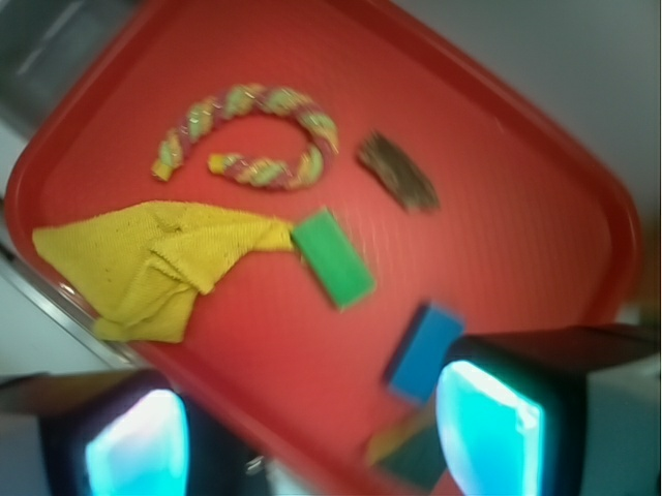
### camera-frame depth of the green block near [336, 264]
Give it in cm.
around 21.0 centimeters

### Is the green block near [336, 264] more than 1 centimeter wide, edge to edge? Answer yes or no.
yes

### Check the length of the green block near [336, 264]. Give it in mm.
around 59 millimeters

